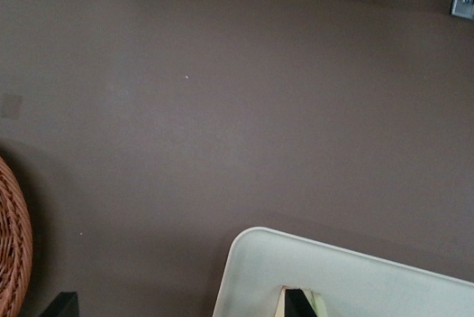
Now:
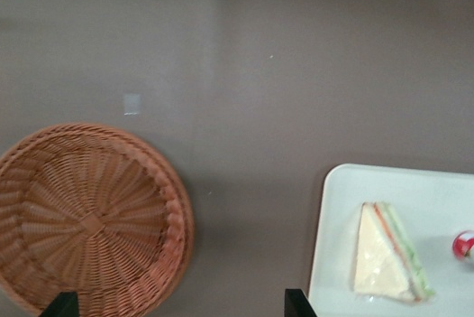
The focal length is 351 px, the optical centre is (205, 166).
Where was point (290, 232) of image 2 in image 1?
[178, 307]
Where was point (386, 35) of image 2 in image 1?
[335, 72]
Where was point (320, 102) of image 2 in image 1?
[240, 141]
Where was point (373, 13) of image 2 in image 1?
[321, 44]
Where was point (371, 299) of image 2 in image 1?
out of view
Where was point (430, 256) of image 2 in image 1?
out of view
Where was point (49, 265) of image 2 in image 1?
out of view
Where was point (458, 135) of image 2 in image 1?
[424, 215]
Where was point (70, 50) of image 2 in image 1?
out of view
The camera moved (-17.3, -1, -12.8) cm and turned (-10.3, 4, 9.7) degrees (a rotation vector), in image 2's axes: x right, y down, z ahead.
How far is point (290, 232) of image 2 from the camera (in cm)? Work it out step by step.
Match in image 1: (178, 307)
Lens distortion: small
With the camera's turn undone = (178, 307) rotated by (10.3, -4, -9.7) degrees = (173, 243)
Disparity in x = 173 - 290 = -117 px
Pixels from centre = 173 - 205 = -32 px
Depth = (focal length × move right - pixels from centre × move ahead) / disparity = (351 × (-17.3) - (-32) × (-12.8)) / (-117) = (-6072.3 - 409.6) / (-117) = -6481.9 / (-117) = 55.4 cm
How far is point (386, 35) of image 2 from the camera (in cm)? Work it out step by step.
Match in image 1: (335, 72)
Lens distortion: small
With the camera's turn undone = (335, 72) rotated by (10.3, -4, -9.7) degrees = (292, -17)
Disparity in x = 292 - 386 = -94 px
Pixels from centre = 292 - 205 = 87 px
Depth = (focal length × move right - pixels from centre × move ahead) / disparity = (351 × (-17.3) - 87 × (-12.8)) / (-94) = (-6072.3 - (-1113.6)) / (-94) = -4958.7 / (-94) = 52.8 cm
